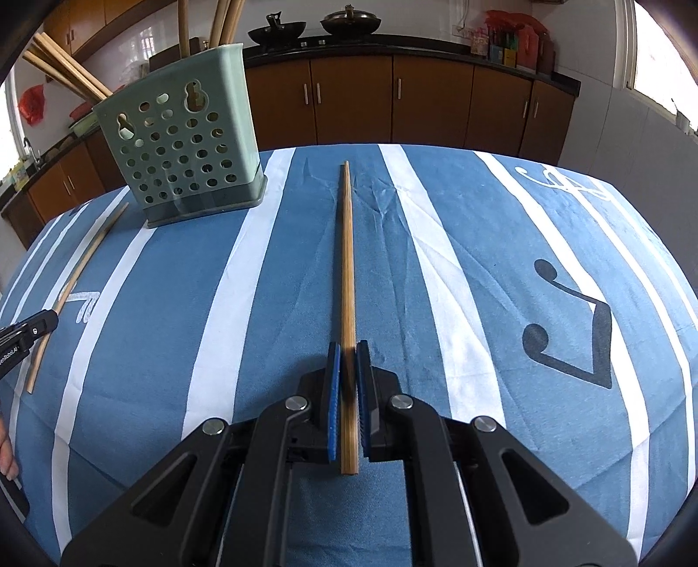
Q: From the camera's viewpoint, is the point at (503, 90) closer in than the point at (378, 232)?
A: no
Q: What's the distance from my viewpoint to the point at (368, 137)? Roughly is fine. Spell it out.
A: one hundred twenty-one centimetres
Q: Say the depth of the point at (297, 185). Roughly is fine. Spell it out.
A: twenty-four centimetres
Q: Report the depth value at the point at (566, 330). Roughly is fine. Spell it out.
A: thirteen centimetres
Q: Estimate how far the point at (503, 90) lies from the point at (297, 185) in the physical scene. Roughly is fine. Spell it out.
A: one hundred forty-two centimetres
